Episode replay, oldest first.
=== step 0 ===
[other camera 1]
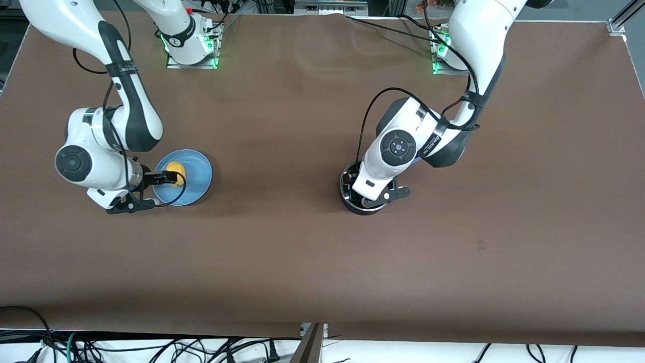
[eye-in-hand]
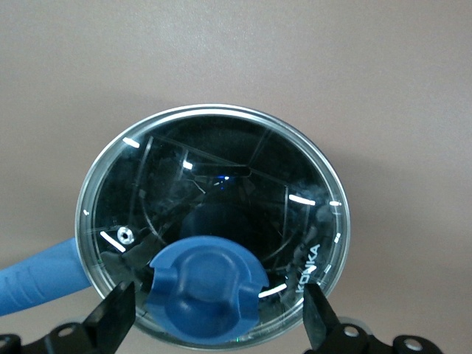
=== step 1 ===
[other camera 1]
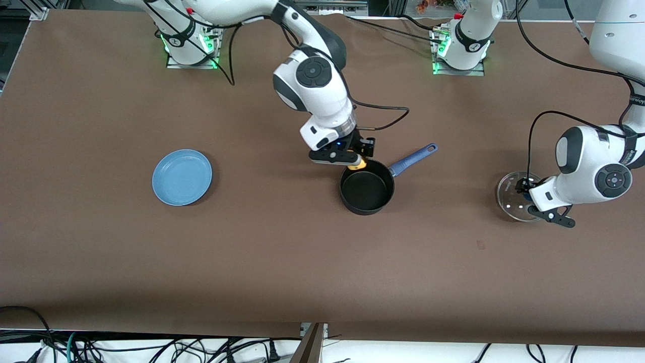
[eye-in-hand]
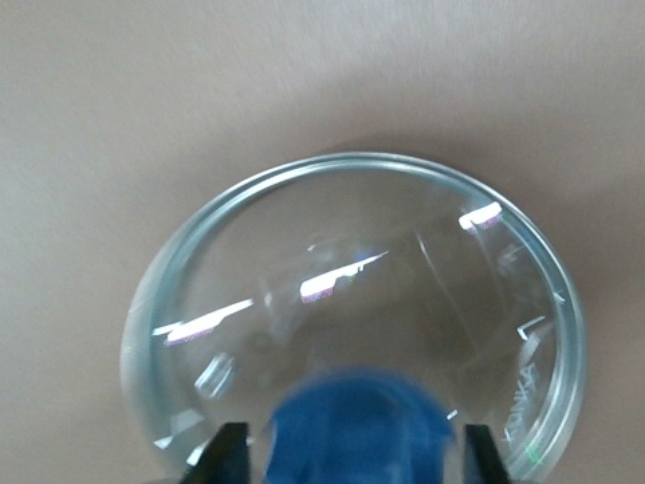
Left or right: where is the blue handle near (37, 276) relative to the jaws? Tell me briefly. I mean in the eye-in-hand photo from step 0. I'm going with left.
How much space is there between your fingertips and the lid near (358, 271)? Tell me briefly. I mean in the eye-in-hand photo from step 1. It measures 6.5 centimetres.
